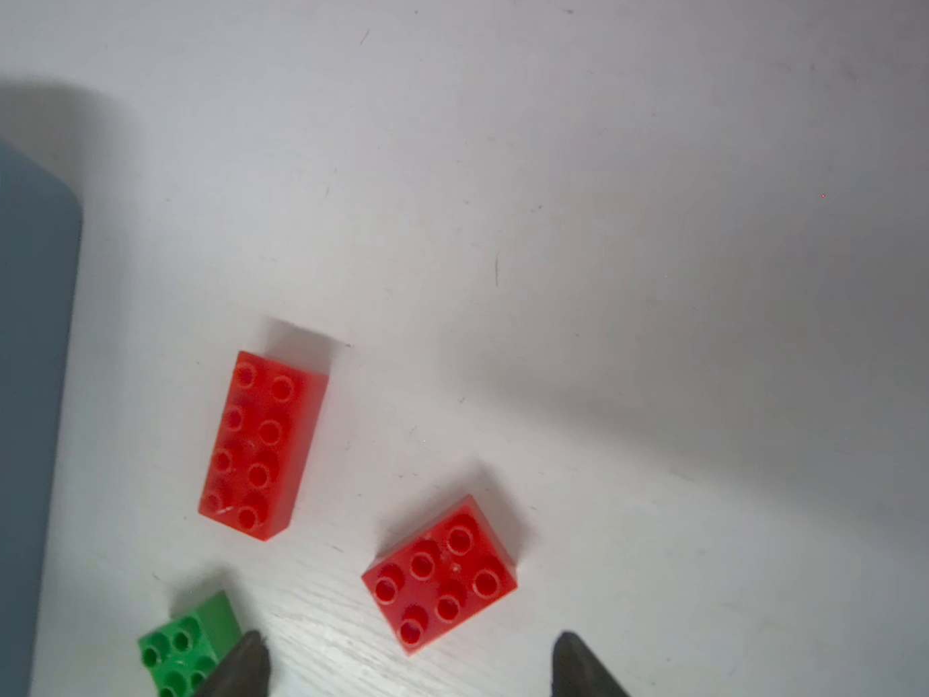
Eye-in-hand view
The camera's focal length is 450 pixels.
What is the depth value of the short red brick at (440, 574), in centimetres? Around 16.1 centimetres.
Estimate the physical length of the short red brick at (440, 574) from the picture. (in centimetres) Around 5.0 centimetres.
